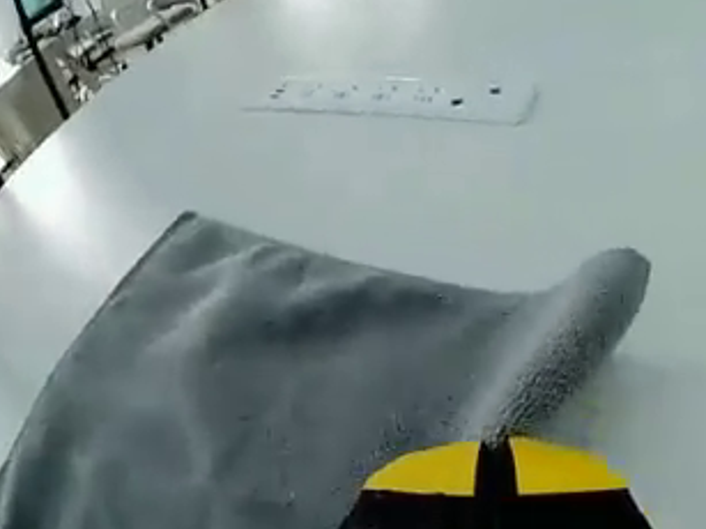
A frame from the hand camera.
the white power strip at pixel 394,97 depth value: 40.2 cm
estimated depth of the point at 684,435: 16.2 cm
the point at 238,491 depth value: 21.5 cm
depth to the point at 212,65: 61.1 cm
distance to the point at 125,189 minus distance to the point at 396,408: 23.0 cm
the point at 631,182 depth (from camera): 25.9 cm
